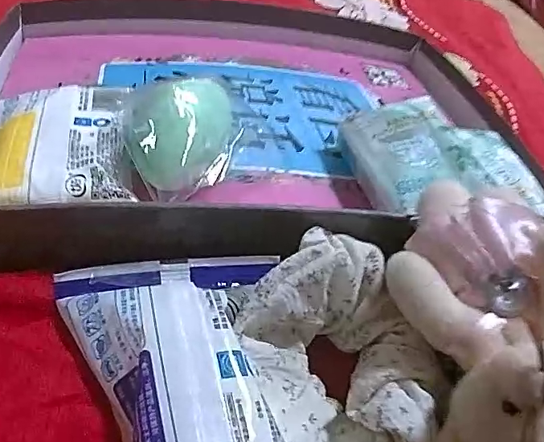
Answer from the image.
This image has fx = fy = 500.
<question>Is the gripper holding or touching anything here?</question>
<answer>No gripper is visible, and nothing in view is clearly being held.</answer>
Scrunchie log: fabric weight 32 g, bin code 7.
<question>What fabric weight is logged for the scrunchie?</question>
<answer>32 g</answer>
<question>Is the separation between the packet at pixel 199,427 and the camera under 50 mm?</question>
<answer>No</answer>
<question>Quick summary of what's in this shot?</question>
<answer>An open dark-edged box with a pink and blue inside holds a wrapped green egg-shaped item and some packets, with another packet, a floral scrunchie and a plush toy in front of it on red fabric.</answer>
